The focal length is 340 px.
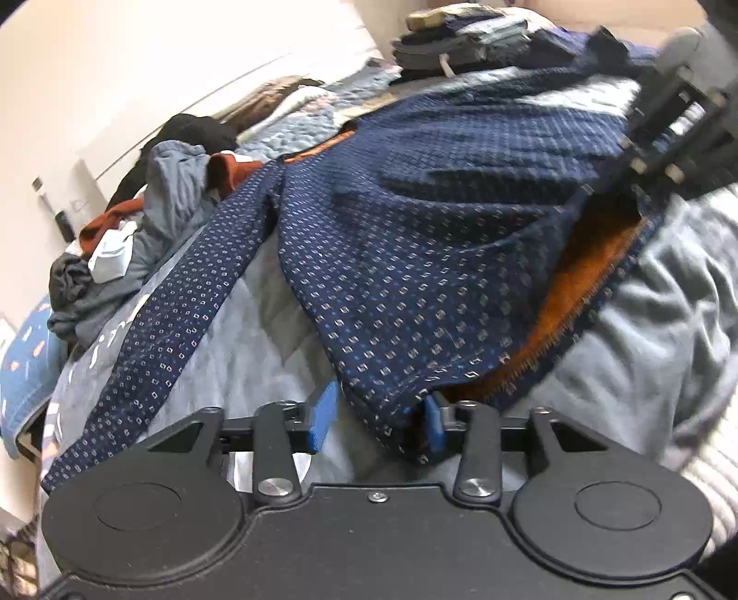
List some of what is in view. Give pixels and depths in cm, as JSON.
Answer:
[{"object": "grey-blue bedcover", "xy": [258, 333], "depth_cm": 26.8}, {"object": "navy sweater", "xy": [415, 240], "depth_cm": 25.3}]

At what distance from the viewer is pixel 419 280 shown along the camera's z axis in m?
0.21

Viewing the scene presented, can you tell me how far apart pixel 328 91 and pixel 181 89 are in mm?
749

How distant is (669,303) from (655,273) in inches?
0.88

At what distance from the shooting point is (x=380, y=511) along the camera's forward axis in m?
0.05

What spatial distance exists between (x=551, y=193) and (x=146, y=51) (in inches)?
77.13

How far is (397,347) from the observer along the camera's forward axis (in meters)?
0.18

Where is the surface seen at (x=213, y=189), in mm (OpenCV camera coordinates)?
(-320, -226, 594)

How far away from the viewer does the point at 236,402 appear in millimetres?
221

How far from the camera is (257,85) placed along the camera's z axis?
1418 mm

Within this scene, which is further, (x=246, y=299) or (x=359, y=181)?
(x=359, y=181)

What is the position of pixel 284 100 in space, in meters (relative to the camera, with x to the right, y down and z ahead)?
(-0.414, -0.914, 1.313)

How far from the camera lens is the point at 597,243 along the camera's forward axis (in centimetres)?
18.7

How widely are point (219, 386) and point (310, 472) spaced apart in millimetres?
121

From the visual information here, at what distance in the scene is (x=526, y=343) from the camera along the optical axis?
16.3 cm

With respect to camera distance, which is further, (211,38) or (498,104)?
(211,38)

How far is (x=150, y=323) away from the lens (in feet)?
1.06

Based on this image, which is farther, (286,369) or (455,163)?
(455,163)
